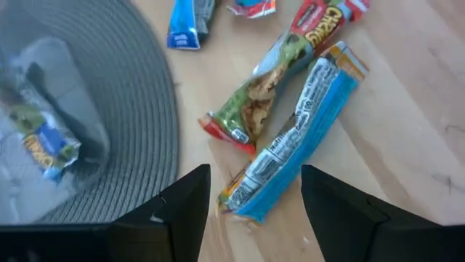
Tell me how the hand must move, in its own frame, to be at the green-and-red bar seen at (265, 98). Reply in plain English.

The hand-frame displacement from the fingertips to the green-and-red bar seen at (265, 98) is 0.009 metres to the right, 0.026 metres up and 0.045 metres forward.

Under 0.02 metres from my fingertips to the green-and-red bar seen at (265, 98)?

no

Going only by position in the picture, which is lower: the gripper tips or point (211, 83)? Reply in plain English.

In the picture, the gripper tips appear lower than point (211, 83).

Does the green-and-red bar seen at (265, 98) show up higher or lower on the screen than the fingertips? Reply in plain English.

In the picture, the green-and-red bar seen at (265, 98) appears higher than the fingertips.

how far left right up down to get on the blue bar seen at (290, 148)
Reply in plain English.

Jog 0.023 metres to the right and 0.000 metres up.

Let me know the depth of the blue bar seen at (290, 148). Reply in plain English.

Roughly 0.137 metres from the viewpoint.

